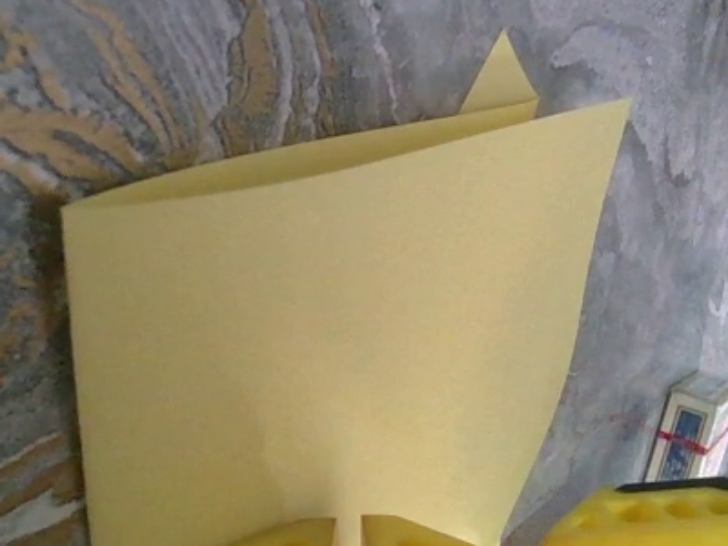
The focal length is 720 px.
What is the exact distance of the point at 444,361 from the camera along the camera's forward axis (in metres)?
0.107

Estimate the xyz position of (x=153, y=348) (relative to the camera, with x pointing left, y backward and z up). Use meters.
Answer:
(0.019, -0.063, -0.007)

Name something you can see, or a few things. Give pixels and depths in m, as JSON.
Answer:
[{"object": "yellow paper", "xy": [326, 304], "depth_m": 0.081}]

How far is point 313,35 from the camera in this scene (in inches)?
2.85

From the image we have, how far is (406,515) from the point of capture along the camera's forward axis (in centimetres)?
11.1

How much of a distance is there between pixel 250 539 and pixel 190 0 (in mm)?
57

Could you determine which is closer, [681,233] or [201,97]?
[201,97]

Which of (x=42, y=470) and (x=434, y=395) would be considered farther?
(x=434, y=395)

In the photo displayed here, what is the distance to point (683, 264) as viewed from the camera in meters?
0.242

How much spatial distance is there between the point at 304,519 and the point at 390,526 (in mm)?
11

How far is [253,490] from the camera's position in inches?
3.10

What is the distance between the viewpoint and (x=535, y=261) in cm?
13.0

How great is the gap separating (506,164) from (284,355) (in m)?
0.051

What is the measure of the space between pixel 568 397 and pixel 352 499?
0.310 ft

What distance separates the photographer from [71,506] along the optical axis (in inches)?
2.46

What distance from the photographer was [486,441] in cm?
13.2

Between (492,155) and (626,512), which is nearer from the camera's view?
(492,155)

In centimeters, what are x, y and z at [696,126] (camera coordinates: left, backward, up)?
(-9.4, -20.7, 4.2)
